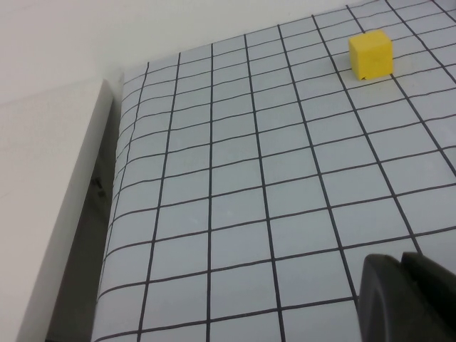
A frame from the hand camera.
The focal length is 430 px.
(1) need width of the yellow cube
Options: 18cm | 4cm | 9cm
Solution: 4cm
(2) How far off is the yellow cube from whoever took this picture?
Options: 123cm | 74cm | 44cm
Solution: 44cm
